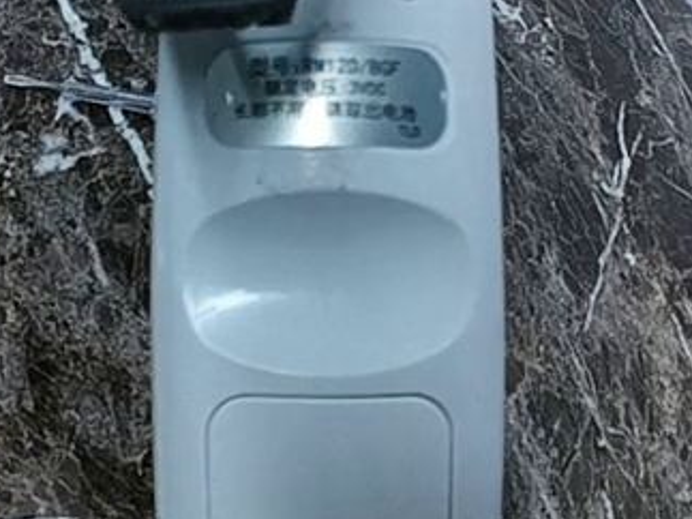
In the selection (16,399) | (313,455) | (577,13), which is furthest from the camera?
(577,13)

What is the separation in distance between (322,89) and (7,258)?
0.617 ft

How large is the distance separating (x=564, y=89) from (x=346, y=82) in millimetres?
359

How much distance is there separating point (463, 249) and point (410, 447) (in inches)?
0.90

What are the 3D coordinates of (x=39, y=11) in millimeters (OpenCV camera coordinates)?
(-125, -99, 268)

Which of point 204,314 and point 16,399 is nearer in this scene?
point 204,314

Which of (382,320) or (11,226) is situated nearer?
(382,320)

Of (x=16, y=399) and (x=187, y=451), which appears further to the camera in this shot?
(x=16, y=399)

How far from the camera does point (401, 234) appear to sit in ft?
0.27

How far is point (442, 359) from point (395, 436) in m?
0.01

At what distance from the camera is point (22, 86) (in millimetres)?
253

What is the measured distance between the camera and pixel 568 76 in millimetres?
414

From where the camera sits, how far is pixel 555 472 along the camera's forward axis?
0.995ft

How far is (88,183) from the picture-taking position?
10.00 inches

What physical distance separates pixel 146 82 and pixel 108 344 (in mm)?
109

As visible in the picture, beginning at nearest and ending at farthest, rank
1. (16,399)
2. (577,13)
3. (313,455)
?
(313,455) → (16,399) → (577,13)

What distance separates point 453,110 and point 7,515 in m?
0.19

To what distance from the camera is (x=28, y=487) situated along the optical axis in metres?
0.21

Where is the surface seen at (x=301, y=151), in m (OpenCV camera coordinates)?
(-0.005, -0.012, 0.079)

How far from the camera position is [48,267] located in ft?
0.77

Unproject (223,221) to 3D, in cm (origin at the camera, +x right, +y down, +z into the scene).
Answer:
(-1.4, -0.4, 8.1)

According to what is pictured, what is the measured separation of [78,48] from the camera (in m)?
0.27

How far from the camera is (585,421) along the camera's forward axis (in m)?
0.32
